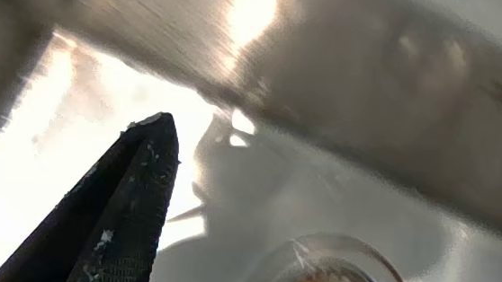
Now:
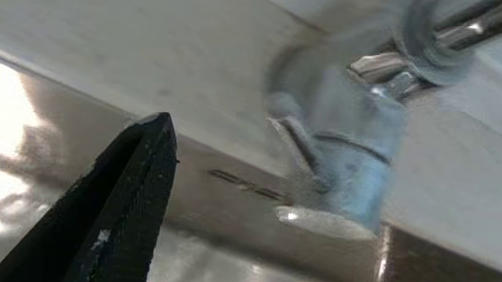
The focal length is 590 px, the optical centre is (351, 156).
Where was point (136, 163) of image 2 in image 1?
on the gripper
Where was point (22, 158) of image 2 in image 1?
[250, 85]
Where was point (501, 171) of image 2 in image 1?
out of view
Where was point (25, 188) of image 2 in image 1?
[249, 126]
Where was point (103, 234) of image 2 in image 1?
on the gripper
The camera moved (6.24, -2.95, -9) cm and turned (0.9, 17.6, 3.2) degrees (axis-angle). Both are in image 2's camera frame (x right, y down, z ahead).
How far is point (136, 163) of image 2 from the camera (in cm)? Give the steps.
Same point in image 1: it moves with the camera, so can't triangulate
Estimated depth: about 10.0 cm
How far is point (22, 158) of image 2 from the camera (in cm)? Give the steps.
Same point in image 1: (250, 85)
Lens distortion: small
Corrected for the turn = (250, 85) rotated by (-0.9, -17.6, -3.2) degrees = (43, 99)
Parallax in y = 99 - 158 = -59 px
Pixels from centre = 99 - 156 = -57 px
Depth = (focal length * move down - pixels from centre * move ahead) / parallax = (590 * (-2.95) - (-57) * (-9)) / (-59) = (-1740.5 - 513) / (-59) = -2253.5 / (-59) = 38.2 cm
